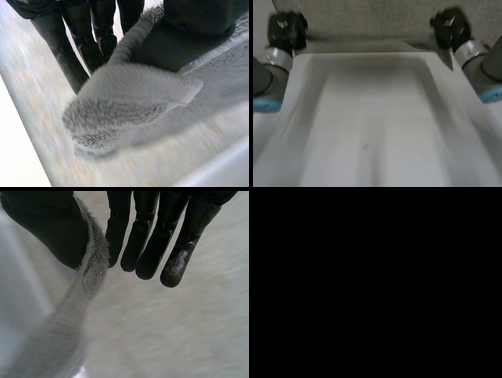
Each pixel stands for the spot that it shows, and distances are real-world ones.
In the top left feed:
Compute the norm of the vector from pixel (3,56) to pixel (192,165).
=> about 83 centimetres
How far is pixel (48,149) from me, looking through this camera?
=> about 54 centimetres
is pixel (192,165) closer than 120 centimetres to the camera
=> yes
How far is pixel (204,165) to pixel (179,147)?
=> about 10 centimetres
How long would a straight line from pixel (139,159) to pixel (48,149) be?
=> about 33 centimetres
